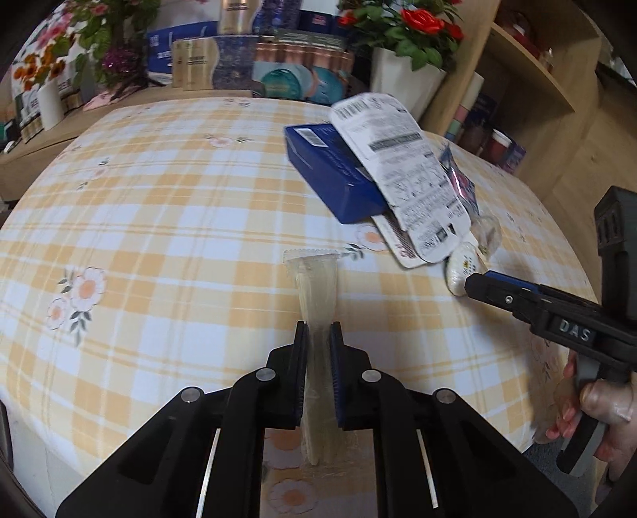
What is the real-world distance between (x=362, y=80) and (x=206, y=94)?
0.45 m

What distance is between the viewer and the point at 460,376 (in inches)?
5.65

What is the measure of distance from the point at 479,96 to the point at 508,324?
844mm

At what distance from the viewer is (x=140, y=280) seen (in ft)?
0.46

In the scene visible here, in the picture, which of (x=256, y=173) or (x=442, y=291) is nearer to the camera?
(x=442, y=291)

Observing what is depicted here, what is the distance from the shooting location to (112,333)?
0.11m

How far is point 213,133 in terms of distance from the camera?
273 millimetres

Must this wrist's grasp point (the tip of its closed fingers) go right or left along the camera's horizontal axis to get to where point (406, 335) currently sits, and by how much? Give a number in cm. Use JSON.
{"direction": "right", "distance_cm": 6.2}

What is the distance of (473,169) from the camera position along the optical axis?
1.331 ft

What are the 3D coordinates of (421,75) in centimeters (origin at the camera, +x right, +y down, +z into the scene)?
(21.8, -39.4, 36.1)

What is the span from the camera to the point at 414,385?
0.14 meters

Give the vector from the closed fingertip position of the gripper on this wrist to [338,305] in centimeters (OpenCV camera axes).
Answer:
(1.4, -0.8, 3.1)

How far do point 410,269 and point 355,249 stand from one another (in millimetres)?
50

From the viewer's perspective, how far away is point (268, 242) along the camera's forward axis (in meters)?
0.18

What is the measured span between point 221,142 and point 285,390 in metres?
0.29

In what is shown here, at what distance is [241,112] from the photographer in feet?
1.08

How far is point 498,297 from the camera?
13.3 centimetres

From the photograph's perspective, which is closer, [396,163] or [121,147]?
[396,163]

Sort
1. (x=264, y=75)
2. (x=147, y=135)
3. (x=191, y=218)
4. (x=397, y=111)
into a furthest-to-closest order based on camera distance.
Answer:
1. (x=264, y=75)
2. (x=147, y=135)
3. (x=397, y=111)
4. (x=191, y=218)

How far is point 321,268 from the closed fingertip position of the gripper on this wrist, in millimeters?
43

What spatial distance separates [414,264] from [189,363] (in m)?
0.18

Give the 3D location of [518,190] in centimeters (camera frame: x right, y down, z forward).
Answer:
(52.3, -19.4, 45.3)

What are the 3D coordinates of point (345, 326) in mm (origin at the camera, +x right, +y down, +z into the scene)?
(19, 39, 153)

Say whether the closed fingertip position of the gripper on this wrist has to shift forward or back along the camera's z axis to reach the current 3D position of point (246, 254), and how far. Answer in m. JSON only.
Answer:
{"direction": "forward", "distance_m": 0.040}

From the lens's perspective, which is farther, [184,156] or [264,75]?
[264,75]

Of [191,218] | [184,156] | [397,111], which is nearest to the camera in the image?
[191,218]

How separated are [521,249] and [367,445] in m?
0.34
